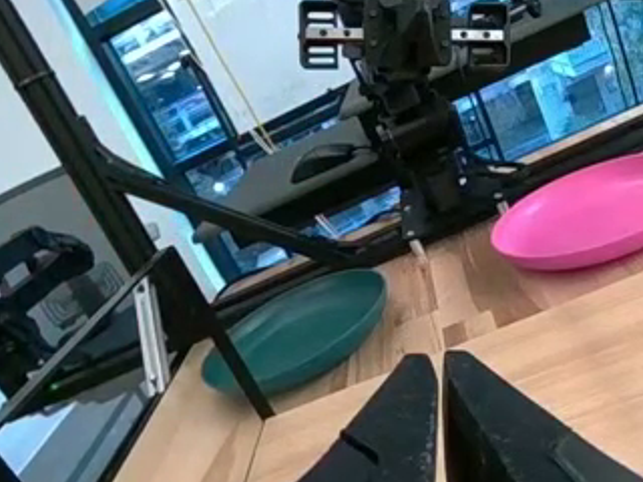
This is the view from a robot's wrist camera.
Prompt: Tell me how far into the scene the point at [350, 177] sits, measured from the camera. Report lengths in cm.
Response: Looks like 108.4 centimeters.

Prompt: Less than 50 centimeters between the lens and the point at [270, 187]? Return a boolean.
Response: False

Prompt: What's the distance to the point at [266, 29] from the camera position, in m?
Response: 3.394 meters.

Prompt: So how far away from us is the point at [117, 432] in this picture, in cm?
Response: Its depth is about 67.5 centimeters.

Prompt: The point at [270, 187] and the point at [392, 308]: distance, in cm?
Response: Somewhere around 64.4 centimeters.

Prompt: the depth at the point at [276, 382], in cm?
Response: The depth is 57.2 centimeters.

